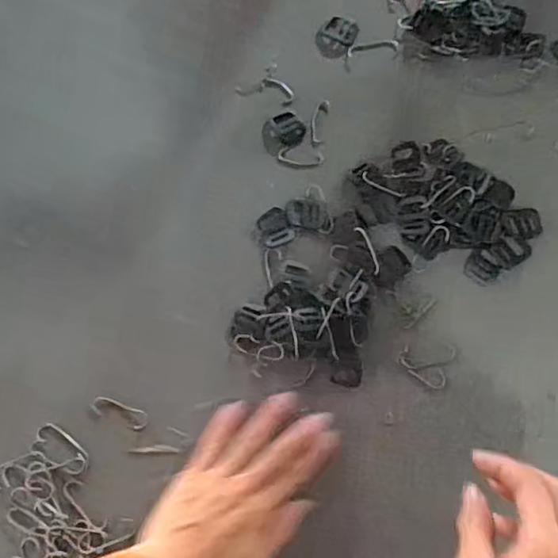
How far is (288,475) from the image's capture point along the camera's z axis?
0.414 m

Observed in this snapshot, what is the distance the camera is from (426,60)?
20.30 inches

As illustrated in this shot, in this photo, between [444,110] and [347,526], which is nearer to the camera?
[347,526]

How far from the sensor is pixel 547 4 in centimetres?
52.3

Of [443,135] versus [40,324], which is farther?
[443,135]

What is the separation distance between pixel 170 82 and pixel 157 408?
0.924ft

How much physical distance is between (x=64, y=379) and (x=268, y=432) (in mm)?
163

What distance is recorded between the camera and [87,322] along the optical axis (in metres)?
0.454

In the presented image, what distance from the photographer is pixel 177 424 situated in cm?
43.7

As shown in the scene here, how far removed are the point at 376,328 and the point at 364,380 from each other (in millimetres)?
42

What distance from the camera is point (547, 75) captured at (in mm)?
511

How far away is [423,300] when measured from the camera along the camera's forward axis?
18.15 inches

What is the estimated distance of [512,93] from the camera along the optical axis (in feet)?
1.659

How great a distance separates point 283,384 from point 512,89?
1.084 feet

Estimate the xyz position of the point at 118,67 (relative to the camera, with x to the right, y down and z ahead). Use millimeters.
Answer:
(-141, -186, 501)

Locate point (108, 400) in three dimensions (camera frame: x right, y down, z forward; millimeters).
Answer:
(-131, 93, 437)

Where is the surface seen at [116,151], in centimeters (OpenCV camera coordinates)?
(-13.9, -10.9, 48.9)

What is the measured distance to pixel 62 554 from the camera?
412 mm

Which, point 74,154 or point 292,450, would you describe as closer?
point 292,450

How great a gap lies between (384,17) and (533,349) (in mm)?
323

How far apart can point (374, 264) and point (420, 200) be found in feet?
0.222
